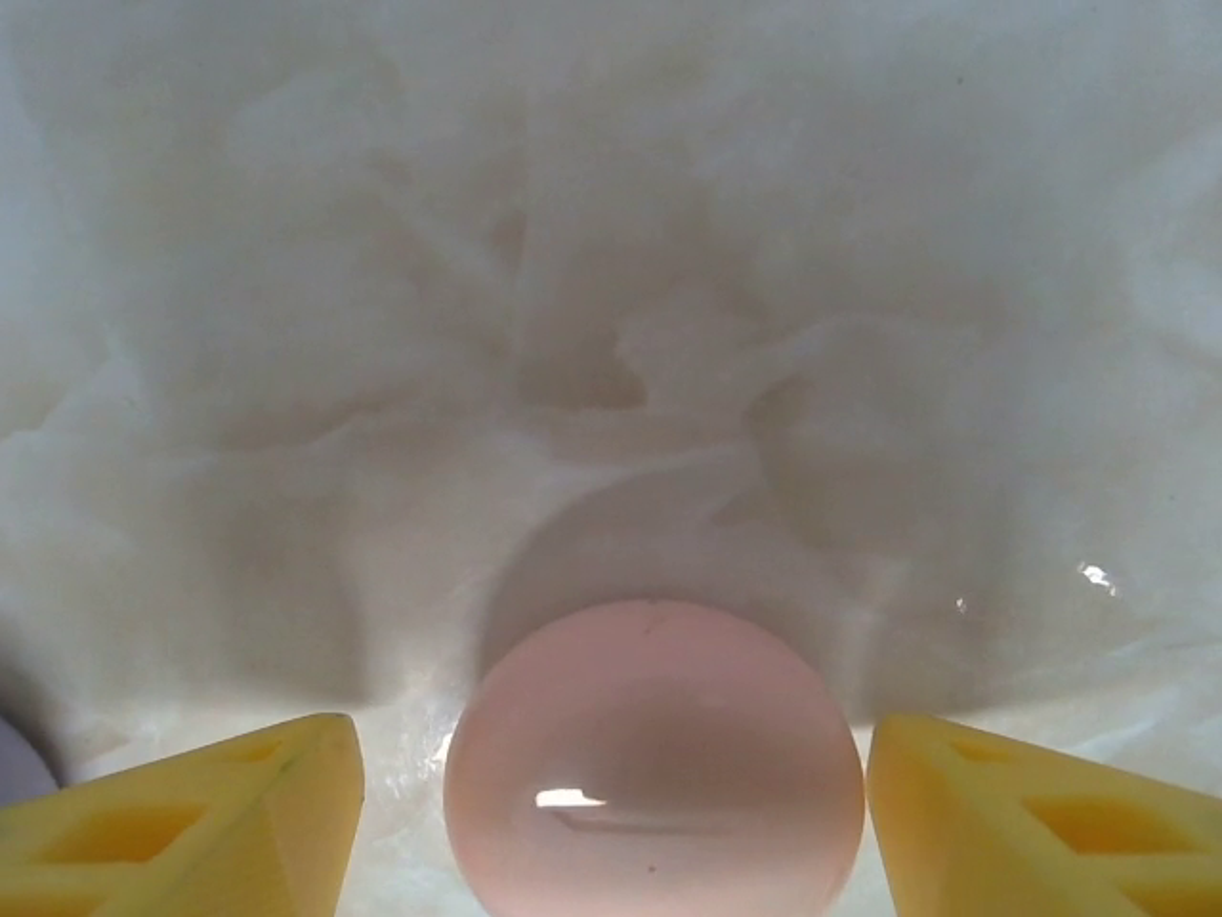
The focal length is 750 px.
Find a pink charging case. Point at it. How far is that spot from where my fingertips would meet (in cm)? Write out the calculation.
Where the fingertips would meet: at (616, 750), depth ≈ 9.3 cm
Pink charging case: at (650, 763), depth ≈ 8.5 cm
Forward = object depth - fingertip depth = 8.5 - 9.3 = -0.8 cm
Right of the fingertips ≈ 0.4 cm
Down from the fingertips ≈ -0.2 cm
Total distance = √(forward² + right² + down²) = √((-0.8)² + 0.4² + (-0.2)²) = 0.9 cm
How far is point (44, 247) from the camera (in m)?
0.083
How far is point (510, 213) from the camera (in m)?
0.080
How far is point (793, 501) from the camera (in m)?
0.090
